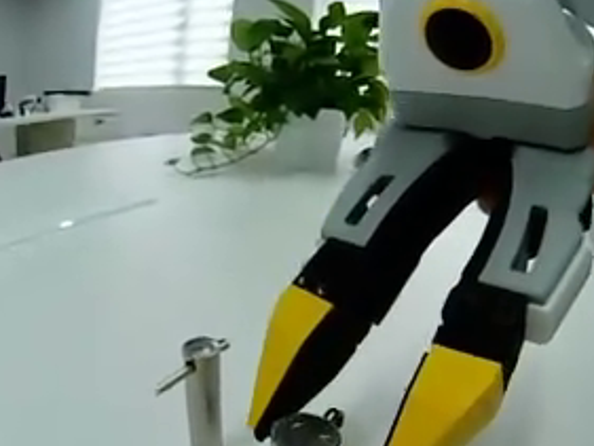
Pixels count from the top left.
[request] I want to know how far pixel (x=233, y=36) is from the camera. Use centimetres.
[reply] ~90.2 cm
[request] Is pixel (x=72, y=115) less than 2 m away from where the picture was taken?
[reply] no
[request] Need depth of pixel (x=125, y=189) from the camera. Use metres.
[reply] ~0.640 m
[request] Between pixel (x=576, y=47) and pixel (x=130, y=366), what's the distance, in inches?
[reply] ~10.0 in
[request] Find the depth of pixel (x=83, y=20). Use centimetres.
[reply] ~391.0 cm
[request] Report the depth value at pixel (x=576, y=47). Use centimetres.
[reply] ~11.0 cm
